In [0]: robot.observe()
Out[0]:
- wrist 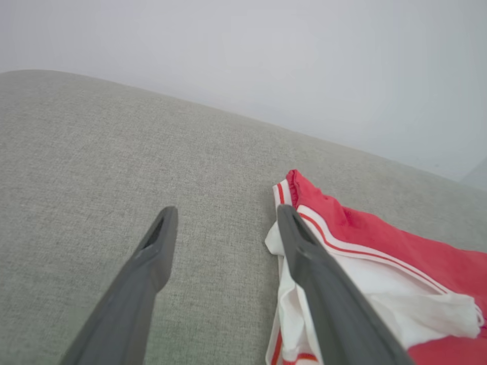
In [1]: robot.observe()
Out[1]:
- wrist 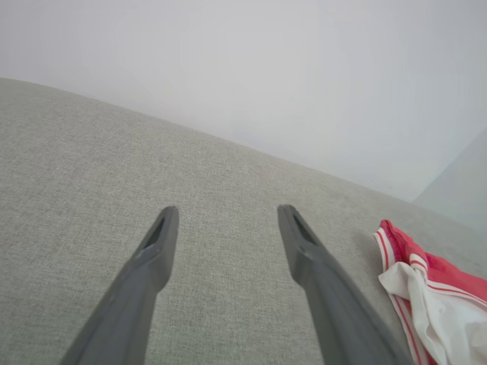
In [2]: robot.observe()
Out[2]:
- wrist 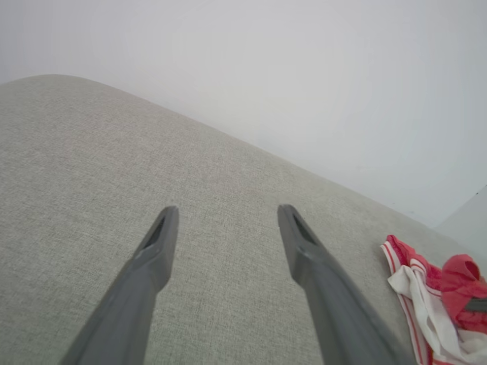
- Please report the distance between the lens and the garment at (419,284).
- Around 0.255 meters
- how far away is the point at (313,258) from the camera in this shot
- Around 0.074 meters
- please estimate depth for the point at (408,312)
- Around 0.252 meters
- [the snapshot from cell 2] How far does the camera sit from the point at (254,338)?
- Around 0.181 meters
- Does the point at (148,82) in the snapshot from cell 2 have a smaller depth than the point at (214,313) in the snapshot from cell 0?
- No
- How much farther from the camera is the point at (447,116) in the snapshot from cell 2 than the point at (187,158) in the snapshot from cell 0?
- 0.318 meters
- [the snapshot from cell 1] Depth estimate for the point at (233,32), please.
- Around 0.444 meters
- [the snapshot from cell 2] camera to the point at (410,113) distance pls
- Around 0.571 meters
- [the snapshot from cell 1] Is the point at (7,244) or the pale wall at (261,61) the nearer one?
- The point at (7,244)
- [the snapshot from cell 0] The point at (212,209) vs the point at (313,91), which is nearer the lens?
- The point at (212,209)
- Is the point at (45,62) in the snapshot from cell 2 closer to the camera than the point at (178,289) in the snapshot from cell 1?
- No
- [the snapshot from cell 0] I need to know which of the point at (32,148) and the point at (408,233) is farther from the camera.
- The point at (408,233)
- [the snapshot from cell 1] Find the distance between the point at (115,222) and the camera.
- Around 0.190 meters
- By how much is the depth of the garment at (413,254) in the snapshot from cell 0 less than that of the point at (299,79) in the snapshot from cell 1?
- 0.288 meters
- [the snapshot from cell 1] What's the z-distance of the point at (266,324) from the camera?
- Around 0.172 meters
